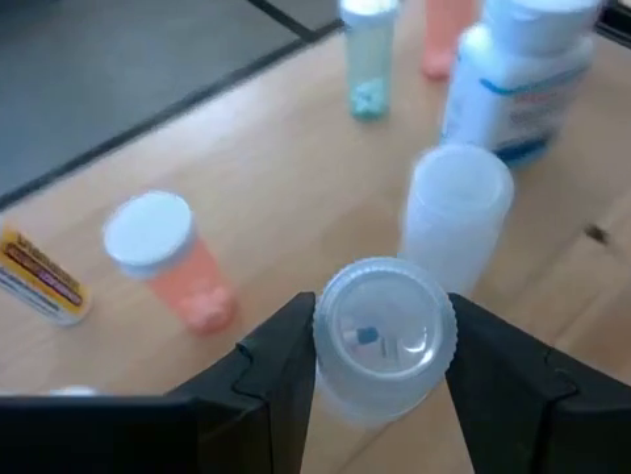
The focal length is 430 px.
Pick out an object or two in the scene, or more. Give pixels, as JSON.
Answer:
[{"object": "clear vial", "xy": [383, 335]}]

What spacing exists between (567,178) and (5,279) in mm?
238

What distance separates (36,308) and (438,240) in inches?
6.13

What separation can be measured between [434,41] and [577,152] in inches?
3.91

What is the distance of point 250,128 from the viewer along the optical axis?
242 millimetres

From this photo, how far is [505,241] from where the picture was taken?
0.607ft

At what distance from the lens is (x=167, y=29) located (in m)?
2.116

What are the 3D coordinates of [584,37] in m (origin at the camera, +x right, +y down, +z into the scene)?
(0.102, -0.075, 0.153)

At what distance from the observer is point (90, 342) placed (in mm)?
181

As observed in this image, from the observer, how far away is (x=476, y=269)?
156 mm

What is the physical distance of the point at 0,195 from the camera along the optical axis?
5.322ft

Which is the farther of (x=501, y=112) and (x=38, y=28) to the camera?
(x=38, y=28)

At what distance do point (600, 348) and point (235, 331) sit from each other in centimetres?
27.0

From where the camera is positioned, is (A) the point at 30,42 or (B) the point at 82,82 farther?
(A) the point at 30,42

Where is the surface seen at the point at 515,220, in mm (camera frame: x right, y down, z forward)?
(93, -8, 191)

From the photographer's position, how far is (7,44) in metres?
2.172

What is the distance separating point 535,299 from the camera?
320mm

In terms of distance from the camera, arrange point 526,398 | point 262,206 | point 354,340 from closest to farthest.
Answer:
point 526,398, point 354,340, point 262,206
